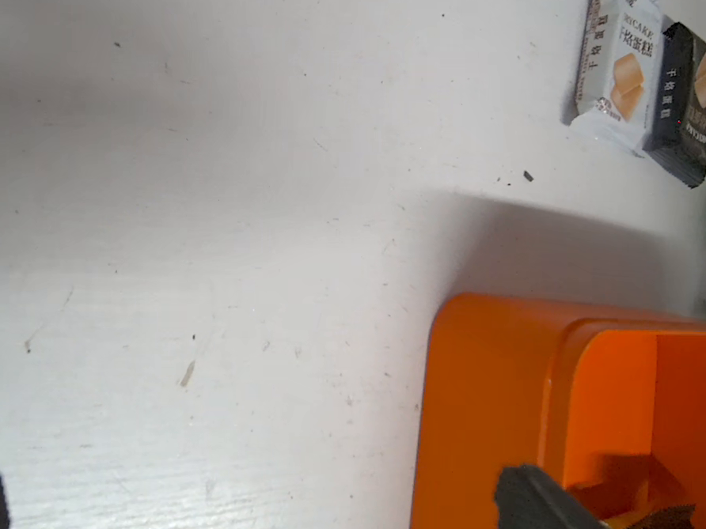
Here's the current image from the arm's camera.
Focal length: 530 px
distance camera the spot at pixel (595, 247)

The depth is 316mm.

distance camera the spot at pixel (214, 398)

The depth is 182mm.

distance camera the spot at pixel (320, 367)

The depth is 208mm.

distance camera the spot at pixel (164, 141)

The depth is 160mm.

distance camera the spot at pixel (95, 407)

The depth is 157mm.

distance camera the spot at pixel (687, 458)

The depth is 329mm.

